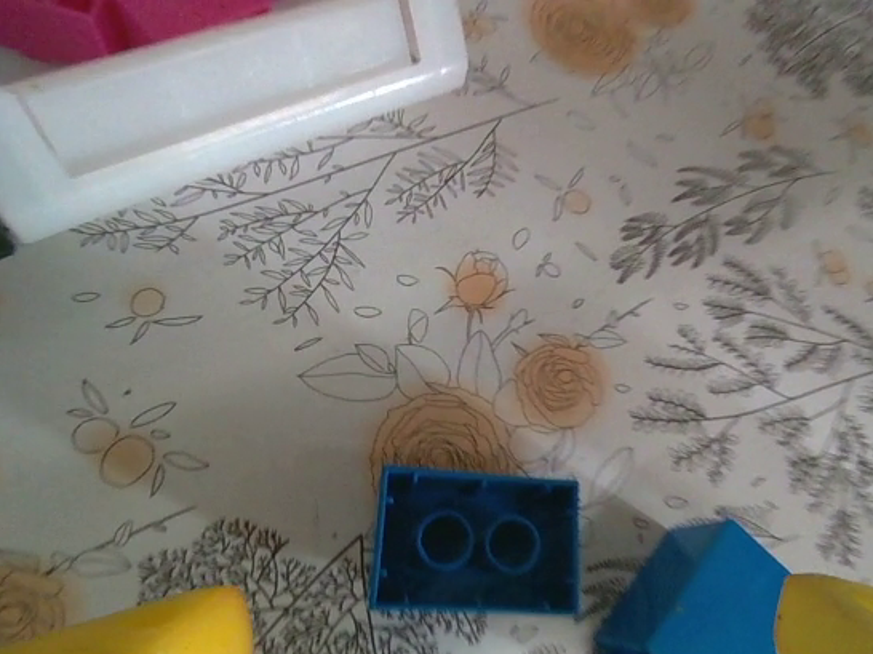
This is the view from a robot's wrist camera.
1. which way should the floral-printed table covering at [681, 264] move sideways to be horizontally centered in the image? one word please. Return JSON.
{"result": "left"}
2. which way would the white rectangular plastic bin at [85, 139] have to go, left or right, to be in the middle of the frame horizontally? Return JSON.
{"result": "right"}
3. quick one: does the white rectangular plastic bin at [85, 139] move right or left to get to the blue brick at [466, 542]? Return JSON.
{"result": "right"}
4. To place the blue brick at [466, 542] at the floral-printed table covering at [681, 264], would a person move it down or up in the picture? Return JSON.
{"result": "up"}
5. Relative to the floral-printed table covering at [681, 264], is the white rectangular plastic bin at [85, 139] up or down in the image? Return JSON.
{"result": "up"}
